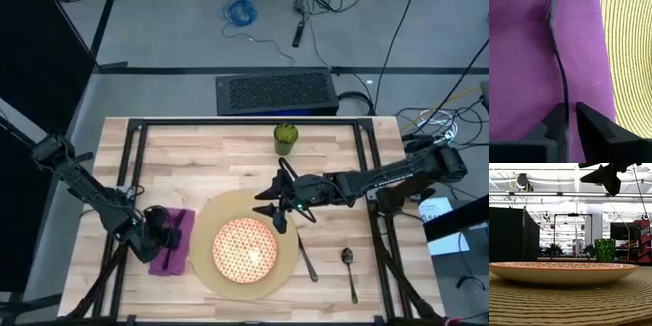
Do I correct left or right to get aligned with the purple napkin at <494, 68>? -> left
to point at the fork at <565, 88> how must the gripper move in left right and up down
Measure in mm. Roughly is fine. Spell it out. -> five millimetres left; fourteen millimetres up
What's the forward offset of the fork at <565, 88> from the fingertips along the tool axis (mm)? Roughly is fine. Spell it out. -> seven millimetres
